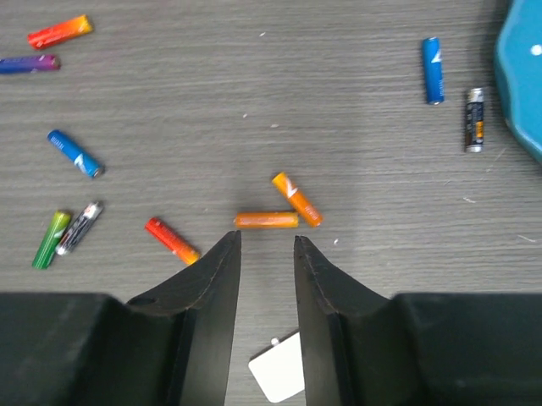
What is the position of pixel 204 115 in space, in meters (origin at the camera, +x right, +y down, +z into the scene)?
(-0.047, -0.061, 0.231)

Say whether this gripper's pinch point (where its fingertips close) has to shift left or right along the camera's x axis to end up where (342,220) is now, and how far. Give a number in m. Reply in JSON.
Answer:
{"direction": "right", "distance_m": 0.051}

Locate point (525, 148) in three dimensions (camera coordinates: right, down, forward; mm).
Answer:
(170, -37, 221)

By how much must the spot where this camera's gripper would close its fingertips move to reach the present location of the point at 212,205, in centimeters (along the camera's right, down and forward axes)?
(-3.9, -1.6, 8.2)

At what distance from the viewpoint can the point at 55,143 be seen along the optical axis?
0.738ft

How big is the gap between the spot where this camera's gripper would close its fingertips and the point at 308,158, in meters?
0.097

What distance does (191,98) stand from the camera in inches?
9.09

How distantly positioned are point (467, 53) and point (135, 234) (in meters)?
0.261

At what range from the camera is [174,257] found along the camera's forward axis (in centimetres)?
23.3

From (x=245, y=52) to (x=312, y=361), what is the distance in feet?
0.690

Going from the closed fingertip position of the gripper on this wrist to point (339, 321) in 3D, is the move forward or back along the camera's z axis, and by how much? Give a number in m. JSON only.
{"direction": "back", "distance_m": 0.104}

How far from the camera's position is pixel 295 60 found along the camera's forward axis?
0.748ft

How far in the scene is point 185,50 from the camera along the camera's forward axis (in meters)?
0.230

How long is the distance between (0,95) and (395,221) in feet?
0.963

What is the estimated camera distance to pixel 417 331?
3.2 centimetres

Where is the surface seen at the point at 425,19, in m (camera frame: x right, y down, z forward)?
(0.105, -0.125, 0.224)

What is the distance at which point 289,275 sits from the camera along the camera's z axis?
0.756 feet

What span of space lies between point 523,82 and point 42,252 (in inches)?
13.20

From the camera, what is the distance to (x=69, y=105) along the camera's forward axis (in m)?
0.234

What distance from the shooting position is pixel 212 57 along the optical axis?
0.230 metres

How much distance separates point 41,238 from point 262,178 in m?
0.165

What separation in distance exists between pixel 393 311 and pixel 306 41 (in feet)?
0.749
